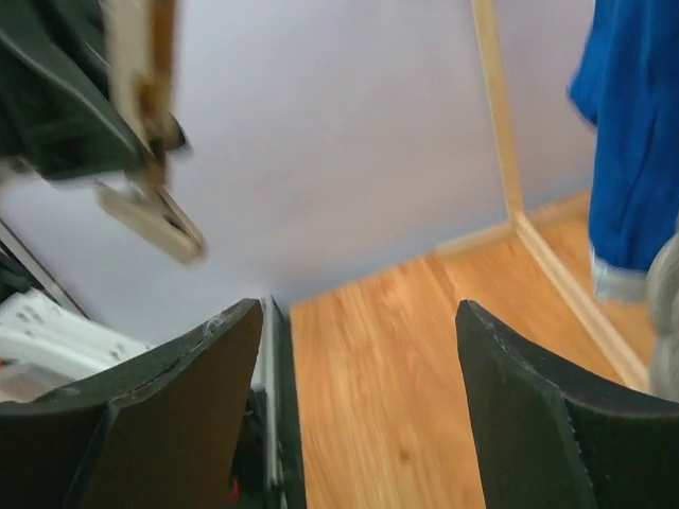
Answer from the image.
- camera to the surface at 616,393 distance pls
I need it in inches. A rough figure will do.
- It's roughly 3 in from the lens.
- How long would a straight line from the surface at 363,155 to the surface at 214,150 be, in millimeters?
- About 223 mm apart.
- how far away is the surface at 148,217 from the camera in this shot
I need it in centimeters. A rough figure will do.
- About 23 cm.
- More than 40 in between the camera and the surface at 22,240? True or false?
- False
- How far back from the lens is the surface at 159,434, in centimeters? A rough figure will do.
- Estimated at 8 cm.
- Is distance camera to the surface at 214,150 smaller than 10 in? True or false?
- False
